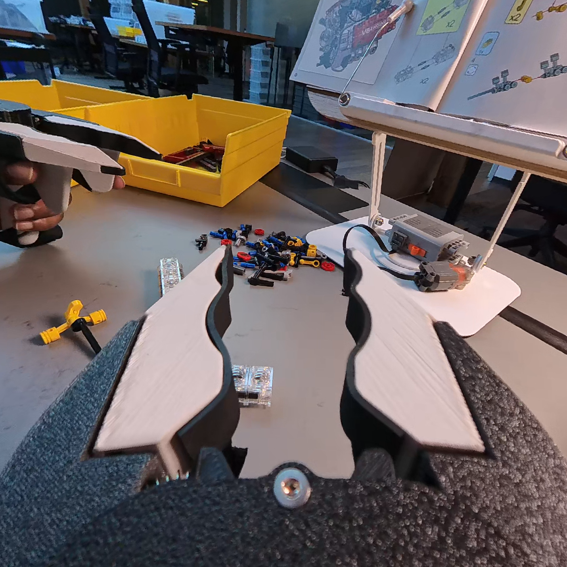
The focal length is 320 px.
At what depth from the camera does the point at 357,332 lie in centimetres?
10.6

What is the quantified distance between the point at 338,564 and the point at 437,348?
0.056 meters

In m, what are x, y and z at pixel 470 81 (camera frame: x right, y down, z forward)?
(0.149, -0.159, 0.249)

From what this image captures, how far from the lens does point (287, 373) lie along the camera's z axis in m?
0.239

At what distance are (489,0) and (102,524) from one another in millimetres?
370

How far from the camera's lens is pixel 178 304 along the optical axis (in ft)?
0.327

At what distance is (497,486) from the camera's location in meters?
0.055

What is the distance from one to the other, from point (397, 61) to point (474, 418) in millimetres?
327

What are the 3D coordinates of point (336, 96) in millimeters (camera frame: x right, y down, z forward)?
(56, -194, 332)

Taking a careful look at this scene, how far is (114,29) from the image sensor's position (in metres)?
4.552

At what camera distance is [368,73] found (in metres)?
0.306

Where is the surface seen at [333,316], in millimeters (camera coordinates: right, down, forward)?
(48, 31, 296)

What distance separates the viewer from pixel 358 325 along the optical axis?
0.339 ft

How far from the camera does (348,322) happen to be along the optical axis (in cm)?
11.1

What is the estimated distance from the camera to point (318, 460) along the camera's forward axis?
0.189 m

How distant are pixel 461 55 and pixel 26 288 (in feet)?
1.366

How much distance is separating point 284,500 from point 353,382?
1.19 inches
